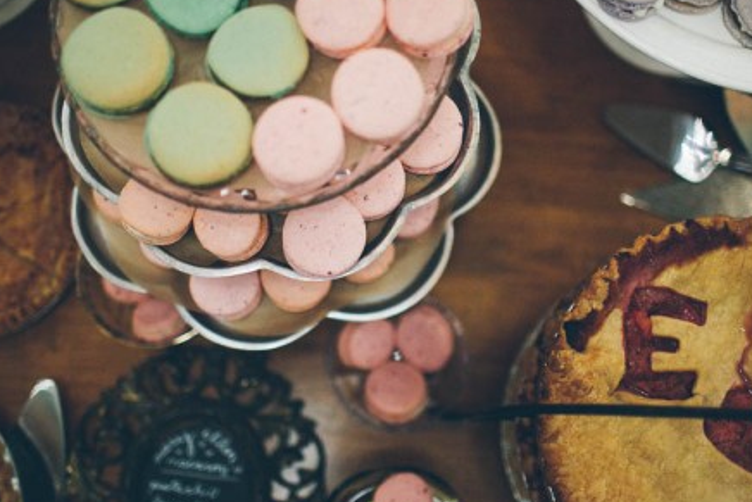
How far is the glass bowl of macarons at column 399, row 366 from where the picture was taken in inches?
Answer:
23.6 inches.
How far is the glass bowl at column 433, row 380 from where the picture was taken in inches?
Answer:
23.7 inches.
How far is the round serving tray at column 342, row 299 from where the picture was taken in inches?
Answer:
20.9 inches.
How far is pixel column 702, row 473 from where the picture was taken in inches?
Answer:
19.0 inches.
How far is the handwritten label card at column 194, row 497 from where the picture was taken in inches?
Answer:
21.6 inches.
How far is pixel column 745, row 118 from where the picture was taken in inches?
Answer:
24.2 inches.
